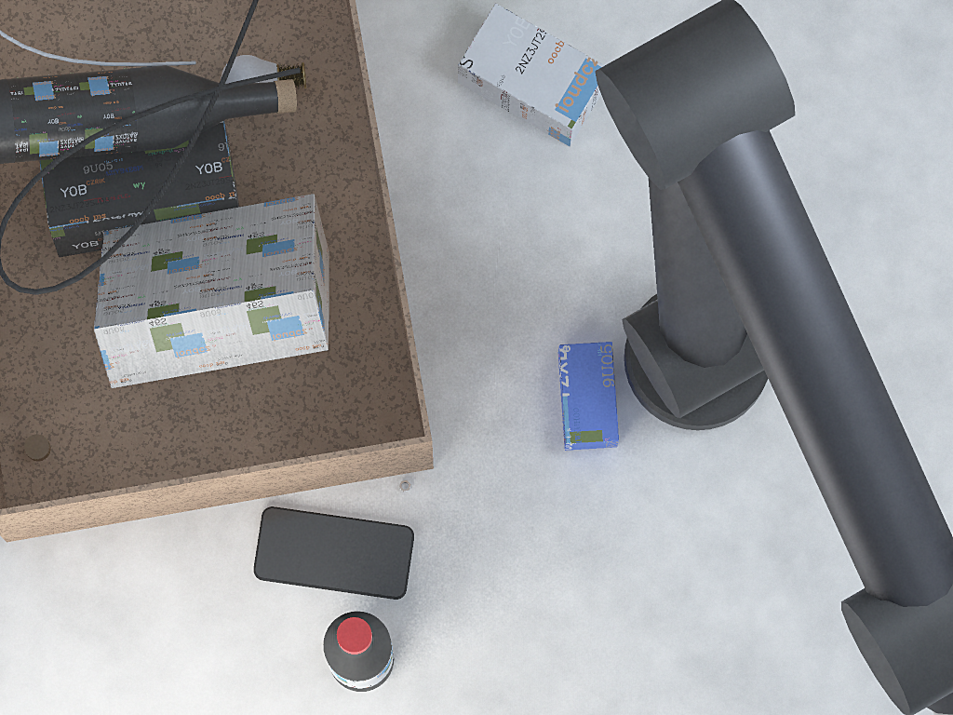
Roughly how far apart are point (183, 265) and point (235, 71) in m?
0.222

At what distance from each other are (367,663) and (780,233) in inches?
26.24

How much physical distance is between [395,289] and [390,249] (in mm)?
60

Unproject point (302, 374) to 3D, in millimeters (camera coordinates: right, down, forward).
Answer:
(-162, 16, 3344)

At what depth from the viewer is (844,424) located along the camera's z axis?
271.9cm

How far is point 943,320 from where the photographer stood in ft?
11.021

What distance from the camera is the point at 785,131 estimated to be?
3.390 metres

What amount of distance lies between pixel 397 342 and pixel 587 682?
0.363 meters

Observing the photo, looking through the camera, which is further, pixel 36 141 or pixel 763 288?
pixel 36 141

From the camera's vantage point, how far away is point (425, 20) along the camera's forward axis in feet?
11.178

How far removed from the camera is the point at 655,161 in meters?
2.647

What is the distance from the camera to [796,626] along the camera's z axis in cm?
330.9

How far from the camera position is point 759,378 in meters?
3.313

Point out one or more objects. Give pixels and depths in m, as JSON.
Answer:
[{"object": "phone", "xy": [333, 553], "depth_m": 3.310}]

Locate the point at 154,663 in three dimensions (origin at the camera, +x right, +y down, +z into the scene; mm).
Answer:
(-295, 281, 3300)

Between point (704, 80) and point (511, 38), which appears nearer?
point (704, 80)

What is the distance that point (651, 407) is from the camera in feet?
10.864

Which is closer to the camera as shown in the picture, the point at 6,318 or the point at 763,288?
the point at 763,288
